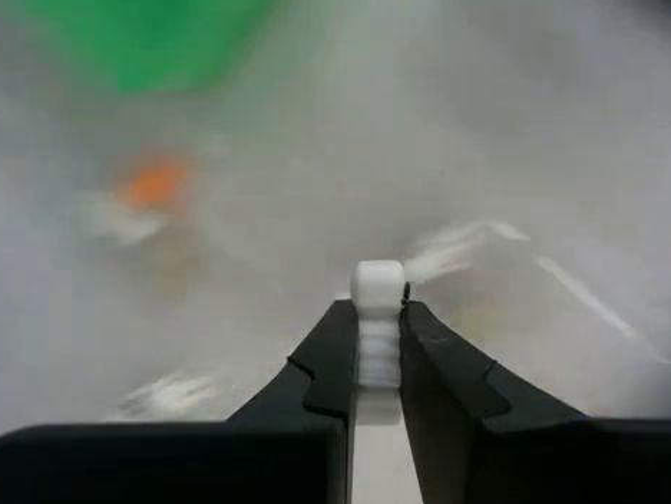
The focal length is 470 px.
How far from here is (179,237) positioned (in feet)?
0.67

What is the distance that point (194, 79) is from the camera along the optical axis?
0.20 metres

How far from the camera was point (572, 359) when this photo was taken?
186 millimetres

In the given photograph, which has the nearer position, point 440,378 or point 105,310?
point 440,378

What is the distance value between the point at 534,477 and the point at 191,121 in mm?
191

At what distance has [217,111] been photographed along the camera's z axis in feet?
0.65

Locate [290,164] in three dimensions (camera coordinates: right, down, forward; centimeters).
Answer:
(-1.9, -3.7, 19.7)

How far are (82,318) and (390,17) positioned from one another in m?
0.19

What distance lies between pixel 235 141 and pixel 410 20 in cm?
8.7

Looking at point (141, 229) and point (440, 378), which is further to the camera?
point (141, 229)

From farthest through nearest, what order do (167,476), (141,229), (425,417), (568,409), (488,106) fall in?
(141,229) > (488,106) > (425,417) > (568,409) > (167,476)

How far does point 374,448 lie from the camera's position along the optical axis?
0.20 meters

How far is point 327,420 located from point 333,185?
146 mm

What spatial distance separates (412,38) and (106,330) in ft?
0.60

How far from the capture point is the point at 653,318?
181 millimetres

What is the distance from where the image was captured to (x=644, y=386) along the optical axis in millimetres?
183

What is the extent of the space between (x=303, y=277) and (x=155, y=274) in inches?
2.61

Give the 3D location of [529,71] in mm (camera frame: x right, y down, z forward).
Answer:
(77, -72, 182)

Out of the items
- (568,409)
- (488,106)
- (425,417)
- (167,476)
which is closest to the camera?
(167,476)

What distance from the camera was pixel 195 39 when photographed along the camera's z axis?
19.8cm

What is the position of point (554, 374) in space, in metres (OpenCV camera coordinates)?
(0.089, 0.050, 0.187)

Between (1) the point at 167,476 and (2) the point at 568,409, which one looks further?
(2) the point at 568,409

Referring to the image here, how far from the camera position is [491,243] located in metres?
0.19
